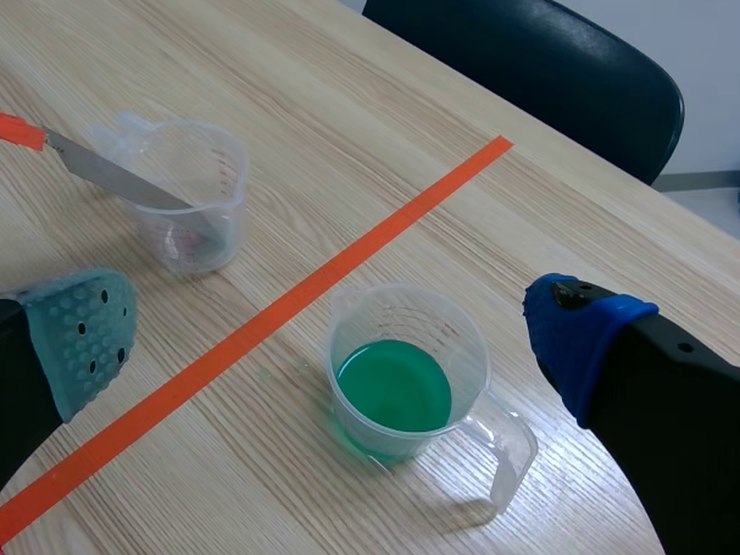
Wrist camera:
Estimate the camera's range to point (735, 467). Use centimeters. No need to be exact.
6cm.
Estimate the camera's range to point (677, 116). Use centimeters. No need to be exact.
49cm.
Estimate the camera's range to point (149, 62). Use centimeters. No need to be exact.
52cm.
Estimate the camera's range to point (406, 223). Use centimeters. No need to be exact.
43cm.
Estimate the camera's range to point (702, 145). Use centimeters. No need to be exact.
145cm.
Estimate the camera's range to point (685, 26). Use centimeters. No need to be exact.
108cm.
